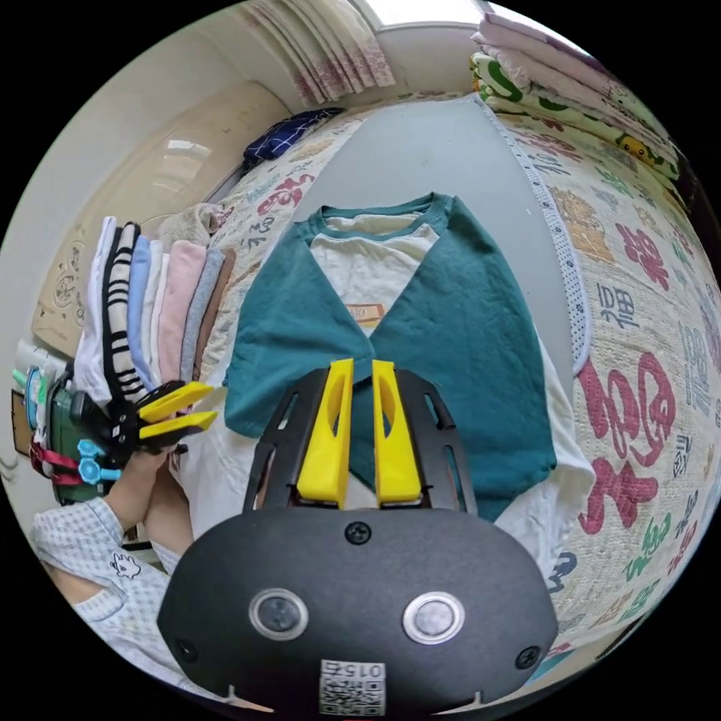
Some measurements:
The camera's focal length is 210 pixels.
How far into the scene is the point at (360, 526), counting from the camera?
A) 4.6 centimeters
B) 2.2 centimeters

A

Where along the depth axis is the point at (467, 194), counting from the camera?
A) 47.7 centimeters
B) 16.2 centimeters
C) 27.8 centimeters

C

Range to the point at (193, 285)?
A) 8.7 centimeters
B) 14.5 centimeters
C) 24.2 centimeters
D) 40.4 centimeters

D

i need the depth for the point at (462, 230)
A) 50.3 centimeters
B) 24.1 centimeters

B

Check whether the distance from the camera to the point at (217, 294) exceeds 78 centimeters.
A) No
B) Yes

A

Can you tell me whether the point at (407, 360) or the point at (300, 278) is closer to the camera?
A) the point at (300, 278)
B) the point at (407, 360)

B

